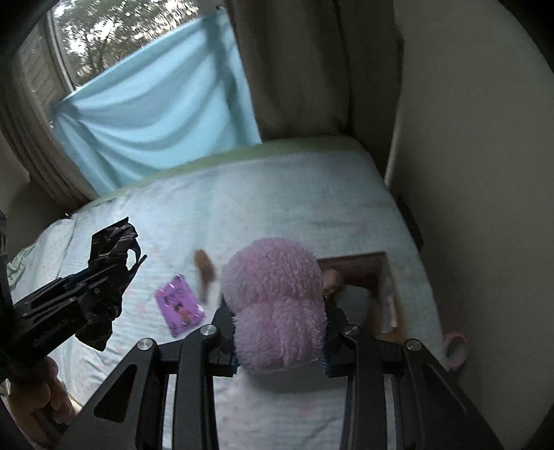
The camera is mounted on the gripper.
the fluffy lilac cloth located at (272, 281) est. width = 0.04 metres
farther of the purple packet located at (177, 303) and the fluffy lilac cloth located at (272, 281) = the purple packet
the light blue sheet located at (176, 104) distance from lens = 0.78 metres
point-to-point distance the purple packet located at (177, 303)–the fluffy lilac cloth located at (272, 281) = 0.49 metres
